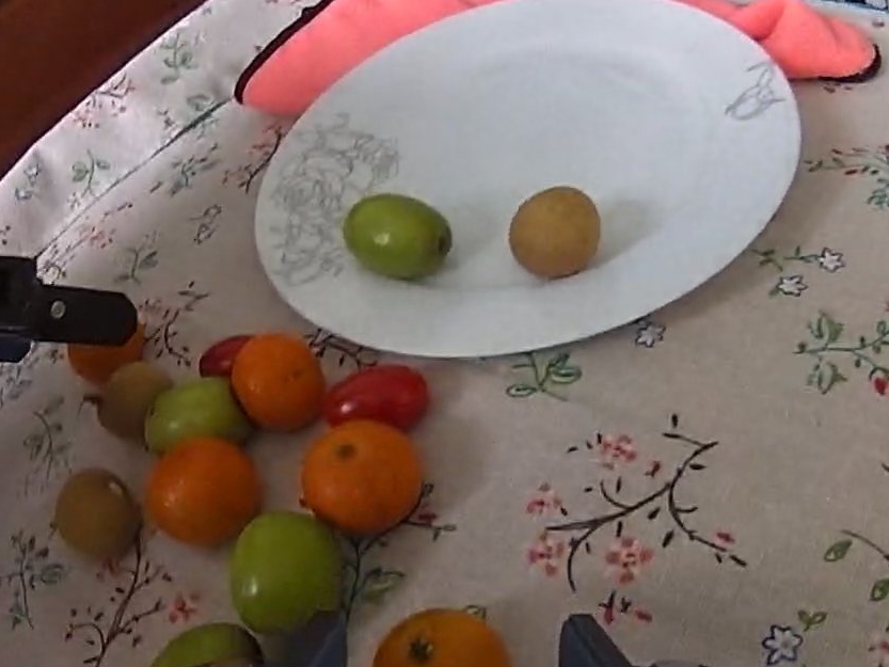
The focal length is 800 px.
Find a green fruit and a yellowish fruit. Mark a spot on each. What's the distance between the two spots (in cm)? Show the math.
Green fruit: at (396, 235), depth ≈ 24.6 cm
Yellowish fruit: at (556, 225), depth ≈ 22.8 cm
Offset in the image plane ≈ 4.8 cm
Depth offset = 24.6 - 22.8 = 1.8 cm
Total distance = √(offset in the image plane² + depth offset²) = √(4.8² + 1.8²) = 5.1 cm
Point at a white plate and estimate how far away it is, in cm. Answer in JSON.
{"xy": [646, 105], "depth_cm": 27.5}
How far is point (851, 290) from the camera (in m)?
0.21
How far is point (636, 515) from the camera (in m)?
0.20
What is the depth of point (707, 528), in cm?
18.7
